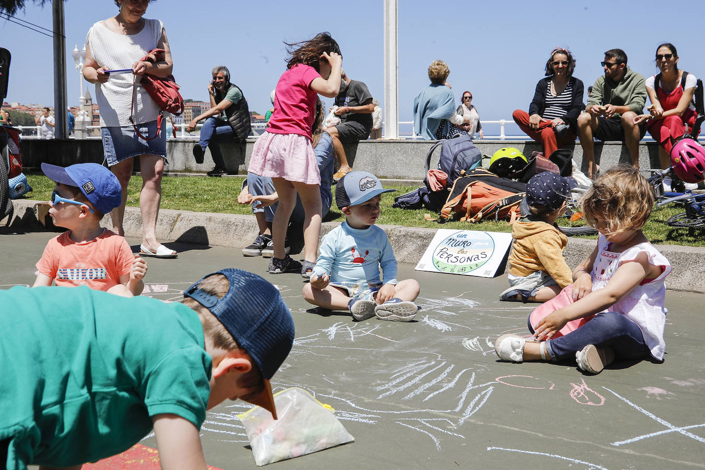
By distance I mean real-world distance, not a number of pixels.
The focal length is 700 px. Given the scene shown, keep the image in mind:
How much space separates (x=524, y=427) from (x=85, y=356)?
1.67m

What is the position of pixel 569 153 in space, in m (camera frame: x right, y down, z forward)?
(2.24, -0.84, 7.19)

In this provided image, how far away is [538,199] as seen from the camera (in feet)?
14.6

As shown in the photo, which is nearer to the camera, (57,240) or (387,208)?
(57,240)

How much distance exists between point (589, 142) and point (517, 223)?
3492mm

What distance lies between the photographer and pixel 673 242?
5.24m

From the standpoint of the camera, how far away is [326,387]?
114 inches

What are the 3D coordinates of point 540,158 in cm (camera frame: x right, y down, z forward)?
(184, -75, 683)

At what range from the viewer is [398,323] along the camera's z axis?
4.01 m

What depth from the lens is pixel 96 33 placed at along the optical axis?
18.7 feet

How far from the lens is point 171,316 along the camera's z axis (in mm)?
1410

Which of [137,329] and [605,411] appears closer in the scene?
[137,329]

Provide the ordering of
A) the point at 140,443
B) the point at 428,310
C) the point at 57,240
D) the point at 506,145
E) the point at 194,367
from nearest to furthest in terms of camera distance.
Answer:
the point at 194,367
the point at 140,443
the point at 57,240
the point at 428,310
the point at 506,145

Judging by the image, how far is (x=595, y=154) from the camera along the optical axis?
26.1 ft

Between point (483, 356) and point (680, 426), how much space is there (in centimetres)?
102

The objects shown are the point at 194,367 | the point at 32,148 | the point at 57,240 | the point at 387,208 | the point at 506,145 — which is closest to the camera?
the point at 194,367

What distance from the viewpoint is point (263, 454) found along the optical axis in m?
2.21

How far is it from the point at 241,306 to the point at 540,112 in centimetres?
701

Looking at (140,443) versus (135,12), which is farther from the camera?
(135,12)

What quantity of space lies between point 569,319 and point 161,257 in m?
3.89

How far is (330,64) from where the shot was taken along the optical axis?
209 inches

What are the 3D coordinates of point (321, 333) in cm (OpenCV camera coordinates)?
(-17, 54, 379)

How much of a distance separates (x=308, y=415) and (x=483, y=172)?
484cm
